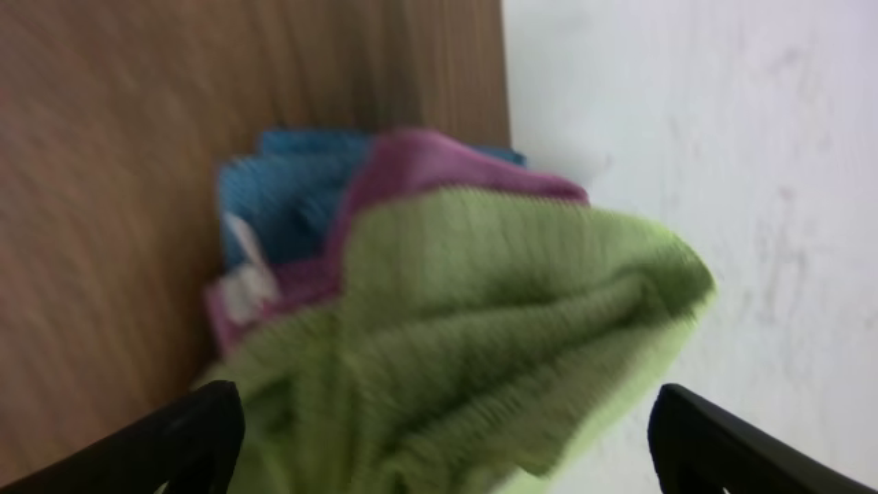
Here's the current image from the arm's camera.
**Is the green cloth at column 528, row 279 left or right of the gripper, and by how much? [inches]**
1.2in to the right.

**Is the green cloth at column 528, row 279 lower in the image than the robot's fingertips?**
No.

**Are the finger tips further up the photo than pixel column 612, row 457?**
Yes.

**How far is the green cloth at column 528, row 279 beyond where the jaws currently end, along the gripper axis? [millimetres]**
59mm.

